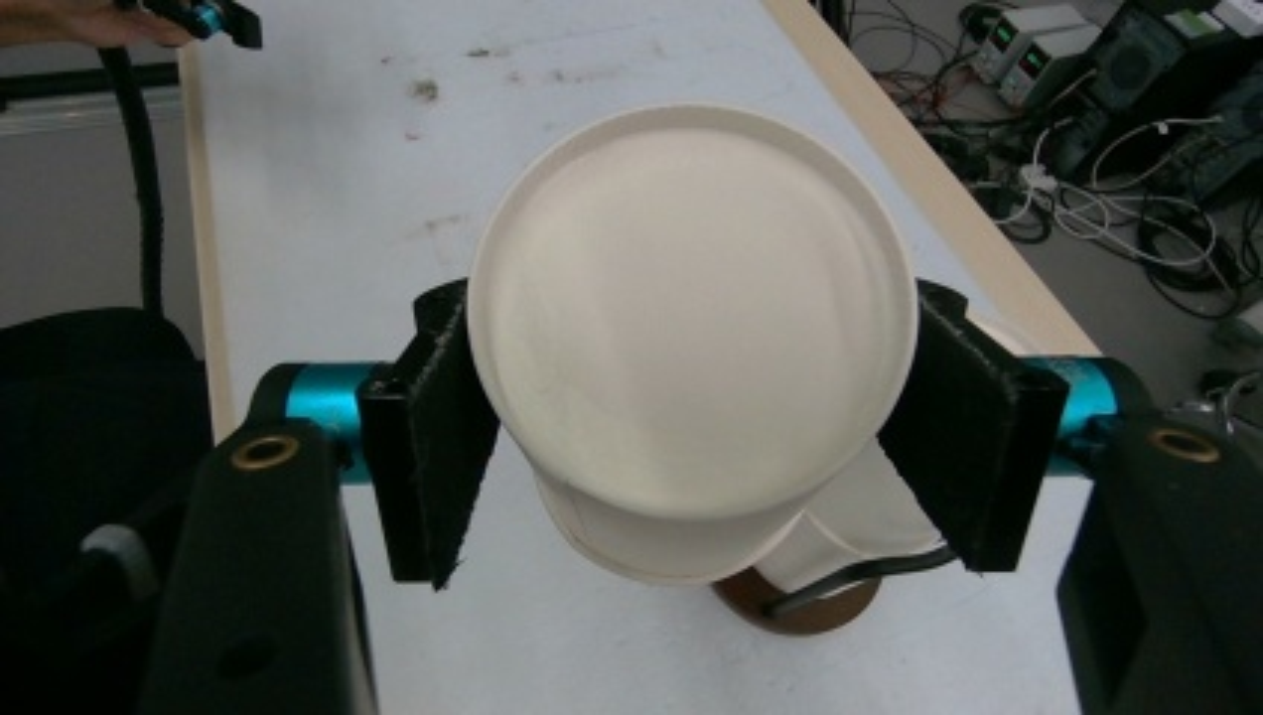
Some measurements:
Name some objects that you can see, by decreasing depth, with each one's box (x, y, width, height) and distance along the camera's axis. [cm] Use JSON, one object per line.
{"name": "black cable", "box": [1135, 197, 104, 95], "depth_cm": 138.4}
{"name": "brown wooden stand", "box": [712, 569, 167, 66], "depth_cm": 34.3}
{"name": "black cable", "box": [763, 545, 193, 75], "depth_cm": 23.9}

